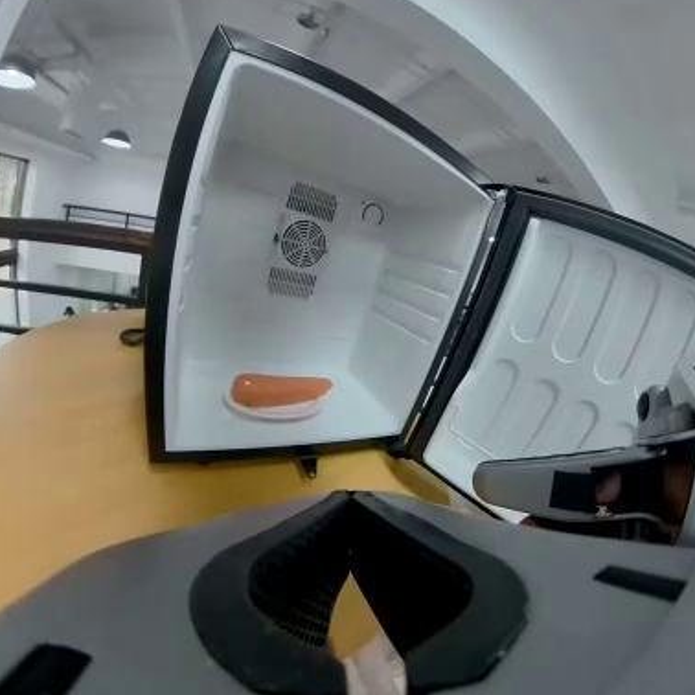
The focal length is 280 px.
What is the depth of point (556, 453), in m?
0.32
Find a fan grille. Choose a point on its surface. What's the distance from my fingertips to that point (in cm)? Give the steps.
Where the fingertips would meet: at (366, 484), depth ≈ 11.0 cm
Fan grille: at (302, 239), depth ≈ 46.0 cm
Ahead = object depth − fingertip depth = 46.0 − 11.0 = 35.0 cm
Right of the fingertips ≈ -8.6 cm
Down from the fingertips ≈ -25.9 cm
Distance = √(ahead² + right² + down²) = √(35.0² + (-8.6)² + (-25.9)²) = 44.4 cm
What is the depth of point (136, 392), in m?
0.43
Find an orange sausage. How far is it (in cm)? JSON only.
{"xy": [258, 390], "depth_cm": 39.8}
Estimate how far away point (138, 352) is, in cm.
54.1
